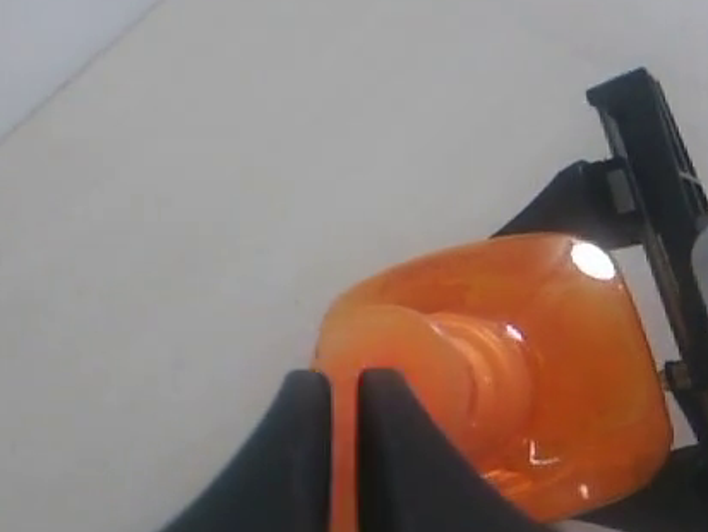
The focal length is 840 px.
range delta pixel (55,229) minus pixel (410,452): 0.395 m
sensor-to-pixel (268,259) distance: 0.465 m
camera depth of pixel (371,399): 0.105 m
